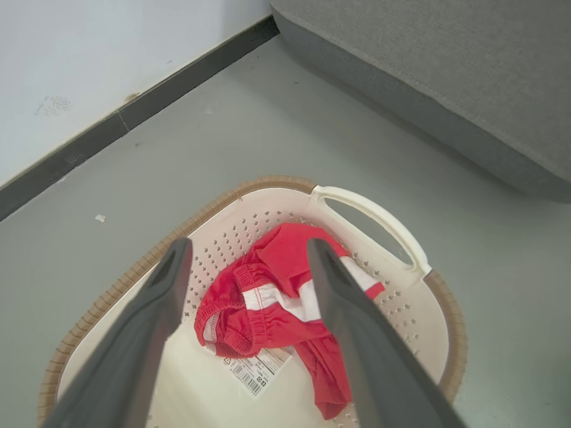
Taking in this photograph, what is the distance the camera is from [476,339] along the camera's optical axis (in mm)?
371

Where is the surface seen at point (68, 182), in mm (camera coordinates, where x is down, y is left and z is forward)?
(-51, 357, 440)

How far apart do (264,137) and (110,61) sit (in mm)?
258

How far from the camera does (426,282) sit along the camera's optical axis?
241 millimetres

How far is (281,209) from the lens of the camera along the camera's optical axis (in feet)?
0.983

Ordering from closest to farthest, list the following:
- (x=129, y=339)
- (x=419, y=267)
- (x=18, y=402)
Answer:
(x=129, y=339)
(x=419, y=267)
(x=18, y=402)

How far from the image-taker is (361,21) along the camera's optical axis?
363 mm

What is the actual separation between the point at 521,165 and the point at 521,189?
0.060 meters

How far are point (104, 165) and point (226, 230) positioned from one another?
31.0cm

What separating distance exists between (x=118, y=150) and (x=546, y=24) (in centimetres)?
56.2

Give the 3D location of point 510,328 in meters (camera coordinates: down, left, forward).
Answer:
(0.141, -0.276, 0.379)

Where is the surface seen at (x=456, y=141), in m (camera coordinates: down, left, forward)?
(-0.099, -0.230, 0.410)

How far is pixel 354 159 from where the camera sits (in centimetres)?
48.3

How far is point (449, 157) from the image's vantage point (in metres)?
0.489

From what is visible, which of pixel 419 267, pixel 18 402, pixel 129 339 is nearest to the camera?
pixel 129 339

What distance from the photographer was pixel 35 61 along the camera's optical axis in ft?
1.032

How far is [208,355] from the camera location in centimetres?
33.6

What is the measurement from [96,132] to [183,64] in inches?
7.42

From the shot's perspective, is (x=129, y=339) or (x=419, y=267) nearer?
(x=129, y=339)

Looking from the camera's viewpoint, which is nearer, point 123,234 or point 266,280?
point 266,280

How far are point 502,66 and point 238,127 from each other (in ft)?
1.187

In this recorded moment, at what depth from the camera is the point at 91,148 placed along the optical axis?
452 millimetres

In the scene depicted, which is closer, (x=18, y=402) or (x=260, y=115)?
(x=18, y=402)
